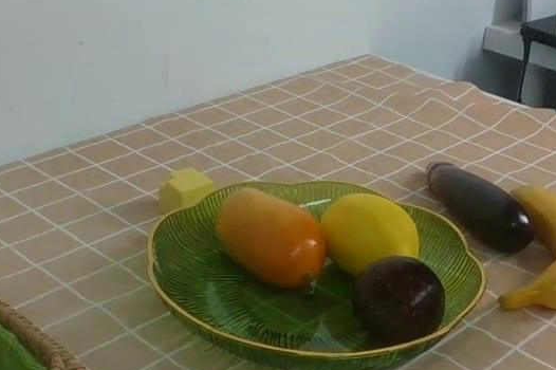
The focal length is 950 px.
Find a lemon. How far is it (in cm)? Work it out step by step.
Pixel: (370, 232)
Edges: (326, 243), (409, 216)
Size in pixels = √((409 − 326)² + (243 − 216)²) = 87 px
Physical size ≈ 6.5 cm
Distance = focal length × physical size ÷ size in pixels = 950 × 6.5 ÷ 87 = 71.0 cm
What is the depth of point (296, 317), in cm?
68.6
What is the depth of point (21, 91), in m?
0.896
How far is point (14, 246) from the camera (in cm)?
78.4
